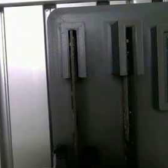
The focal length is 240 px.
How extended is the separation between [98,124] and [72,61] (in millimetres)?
52

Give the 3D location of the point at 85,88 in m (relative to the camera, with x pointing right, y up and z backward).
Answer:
(0.000, -0.003, -0.174)

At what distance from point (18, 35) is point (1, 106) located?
0.181 feet

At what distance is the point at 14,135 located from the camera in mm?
178

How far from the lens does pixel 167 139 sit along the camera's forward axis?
18.4 centimetres

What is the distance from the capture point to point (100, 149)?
17.9 centimetres

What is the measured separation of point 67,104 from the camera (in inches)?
6.87

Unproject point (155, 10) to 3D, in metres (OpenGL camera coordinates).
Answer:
(0.050, 0.052, -0.176)

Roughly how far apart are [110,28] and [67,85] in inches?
1.98

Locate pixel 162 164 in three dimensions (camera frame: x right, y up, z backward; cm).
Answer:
(5.6, -5.9, -18.5)

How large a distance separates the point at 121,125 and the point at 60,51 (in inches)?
2.75

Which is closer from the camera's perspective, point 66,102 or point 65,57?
point 65,57

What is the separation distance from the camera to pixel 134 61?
15.7 centimetres

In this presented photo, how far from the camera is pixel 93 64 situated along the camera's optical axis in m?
0.17

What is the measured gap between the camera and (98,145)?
17.9 cm

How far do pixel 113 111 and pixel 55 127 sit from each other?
1.69 inches

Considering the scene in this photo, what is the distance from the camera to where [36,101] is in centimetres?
17.8

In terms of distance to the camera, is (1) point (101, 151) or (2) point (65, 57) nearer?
(2) point (65, 57)

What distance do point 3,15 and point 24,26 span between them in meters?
0.02

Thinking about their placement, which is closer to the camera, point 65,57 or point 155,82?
point 65,57

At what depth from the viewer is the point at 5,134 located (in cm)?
18.0
